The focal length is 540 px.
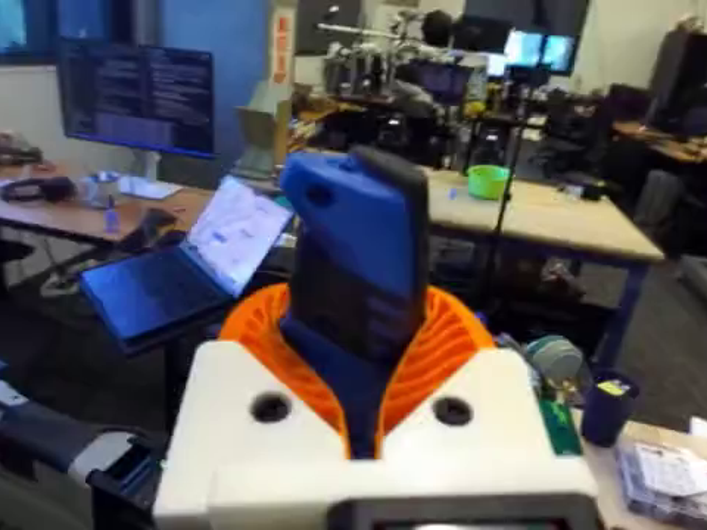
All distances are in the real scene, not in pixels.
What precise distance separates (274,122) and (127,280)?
1364 millimetres

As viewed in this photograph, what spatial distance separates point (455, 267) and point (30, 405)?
2.699 metres

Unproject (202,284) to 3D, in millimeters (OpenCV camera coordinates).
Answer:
(-321, 42, 1143)

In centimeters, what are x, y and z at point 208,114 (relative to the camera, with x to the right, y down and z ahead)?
(-49.9, -52.0, 183.8)

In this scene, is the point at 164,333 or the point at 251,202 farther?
the point at 251,202

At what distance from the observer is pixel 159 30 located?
255.1 cm

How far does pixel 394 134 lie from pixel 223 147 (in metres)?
0.901

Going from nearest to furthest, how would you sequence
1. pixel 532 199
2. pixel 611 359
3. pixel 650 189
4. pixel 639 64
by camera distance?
pixel 611 359 < pixel 532 199 < pixel 650 189 < pixel 639 64

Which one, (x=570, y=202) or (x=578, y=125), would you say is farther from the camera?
(x=578, y=125)

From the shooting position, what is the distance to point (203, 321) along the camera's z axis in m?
1.059

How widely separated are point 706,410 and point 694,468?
202.2cm

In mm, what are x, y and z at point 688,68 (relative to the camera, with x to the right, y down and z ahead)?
(3419, -2012, 5518)

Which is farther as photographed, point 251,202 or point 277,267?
point 277,267

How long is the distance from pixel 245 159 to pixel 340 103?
2.397m

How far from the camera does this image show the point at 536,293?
228.3 cm

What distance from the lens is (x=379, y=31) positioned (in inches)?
199.86

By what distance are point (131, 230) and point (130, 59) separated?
2.045 ft

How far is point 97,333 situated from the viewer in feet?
8.094

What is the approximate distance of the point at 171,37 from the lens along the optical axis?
2.577 meters

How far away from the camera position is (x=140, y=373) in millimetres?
2234

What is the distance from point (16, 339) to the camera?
5.368 feet

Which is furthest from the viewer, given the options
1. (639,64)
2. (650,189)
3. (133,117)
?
(639,64)

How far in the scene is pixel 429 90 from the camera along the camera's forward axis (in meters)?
5.220
